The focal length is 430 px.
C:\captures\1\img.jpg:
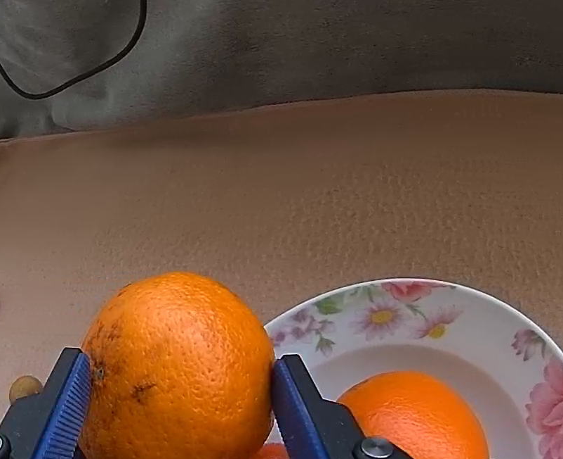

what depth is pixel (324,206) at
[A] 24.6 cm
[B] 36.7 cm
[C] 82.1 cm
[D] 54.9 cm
[A] 24.6 cm
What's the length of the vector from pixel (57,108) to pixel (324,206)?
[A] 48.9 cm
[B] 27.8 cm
[B] 27.8 cm
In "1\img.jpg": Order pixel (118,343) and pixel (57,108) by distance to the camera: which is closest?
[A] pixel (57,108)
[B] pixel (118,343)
[B] pixel (118,343)
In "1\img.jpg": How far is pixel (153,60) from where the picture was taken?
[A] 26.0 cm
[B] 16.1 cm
[A] 26.0 cm
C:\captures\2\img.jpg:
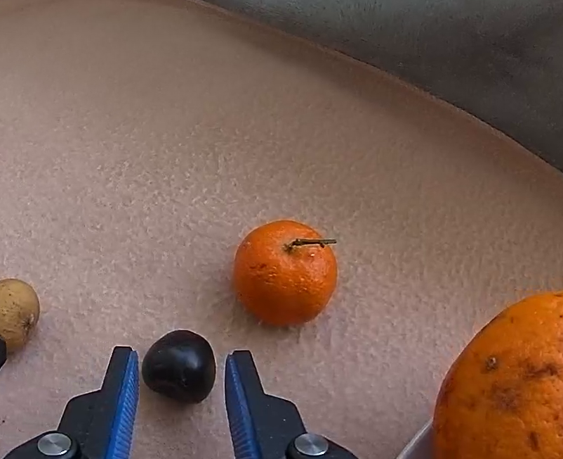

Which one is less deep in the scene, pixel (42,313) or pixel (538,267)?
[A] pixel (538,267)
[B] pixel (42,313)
[B] pixel (42,313)
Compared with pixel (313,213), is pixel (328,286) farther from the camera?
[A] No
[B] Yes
[A] No
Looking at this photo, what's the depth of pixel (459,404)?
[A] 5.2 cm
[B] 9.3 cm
[B] 9.3 cm
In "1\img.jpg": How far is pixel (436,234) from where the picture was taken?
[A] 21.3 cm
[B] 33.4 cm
[A] 21.3 cm
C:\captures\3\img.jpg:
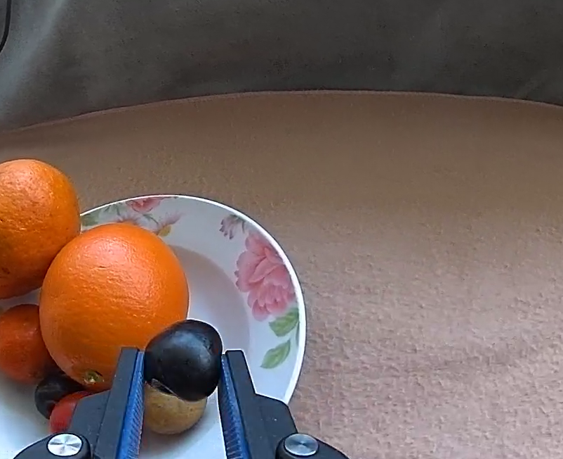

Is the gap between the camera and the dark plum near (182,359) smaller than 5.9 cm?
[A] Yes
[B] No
[B] No
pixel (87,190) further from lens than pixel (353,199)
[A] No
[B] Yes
[B] Yes
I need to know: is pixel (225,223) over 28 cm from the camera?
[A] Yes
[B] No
[B] No
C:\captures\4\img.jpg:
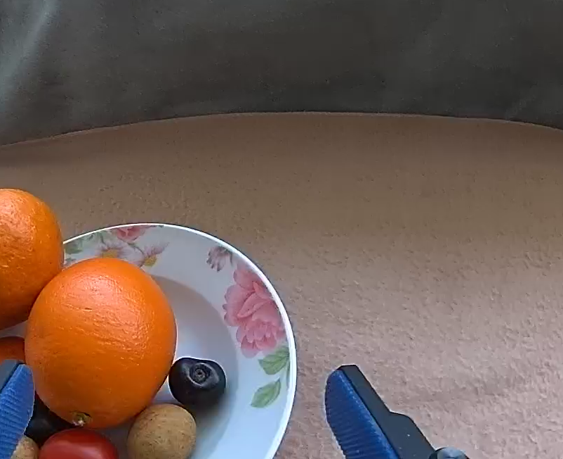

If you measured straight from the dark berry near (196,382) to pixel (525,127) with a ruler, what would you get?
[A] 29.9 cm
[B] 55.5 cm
[A] 29.9 cm
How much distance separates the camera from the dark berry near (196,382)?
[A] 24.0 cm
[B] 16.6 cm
[B] 16.6 cm
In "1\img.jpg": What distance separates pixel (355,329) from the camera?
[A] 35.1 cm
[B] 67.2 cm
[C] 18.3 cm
[C] 18.3 cm
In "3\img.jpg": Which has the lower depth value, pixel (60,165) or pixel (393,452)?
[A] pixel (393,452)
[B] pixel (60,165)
[A] pixel (393,452)
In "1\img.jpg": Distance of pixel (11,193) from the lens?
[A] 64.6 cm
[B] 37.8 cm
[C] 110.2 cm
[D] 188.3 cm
[B] 37.8 cm
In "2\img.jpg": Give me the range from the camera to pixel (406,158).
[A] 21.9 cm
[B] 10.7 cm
[A] 21.9 cm
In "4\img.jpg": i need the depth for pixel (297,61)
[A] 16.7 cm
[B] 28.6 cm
[B] 28.6 cm
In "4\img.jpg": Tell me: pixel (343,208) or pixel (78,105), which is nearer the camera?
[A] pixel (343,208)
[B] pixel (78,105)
[A] pixel (343,208)
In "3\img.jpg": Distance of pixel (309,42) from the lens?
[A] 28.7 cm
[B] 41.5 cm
[A] 28.7 cm
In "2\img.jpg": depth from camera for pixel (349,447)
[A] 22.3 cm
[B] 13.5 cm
[B] 13.5 cm
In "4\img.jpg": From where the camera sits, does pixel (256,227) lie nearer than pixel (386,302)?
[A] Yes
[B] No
[B] No
